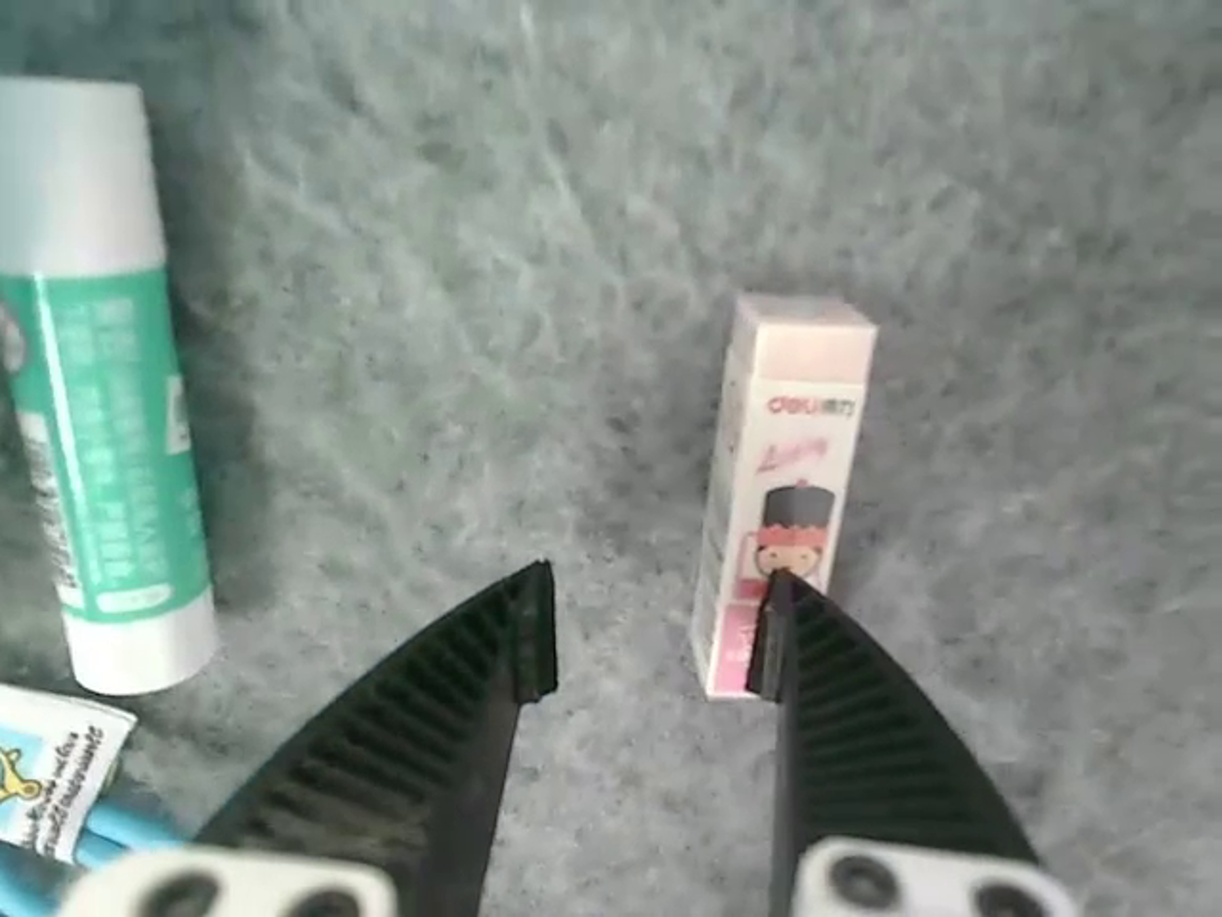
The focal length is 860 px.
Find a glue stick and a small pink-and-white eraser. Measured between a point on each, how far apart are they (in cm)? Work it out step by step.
Glue stick: at (105, 381), depth ≈ 11.0 cm
Small pink-and-white eraser: at (787, 478), depth ≈ 11.8 cm
Difference across the image ≈ 9.0 cm
Depth difference = 11.8 − 11.0 = 0.8 cm
Total distance = √(difference across the image² + depth difference²) = √(9.0² + 0.8²) = 9.0 cm
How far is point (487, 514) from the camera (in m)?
0.14
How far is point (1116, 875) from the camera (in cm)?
16.2
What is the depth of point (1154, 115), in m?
0.12
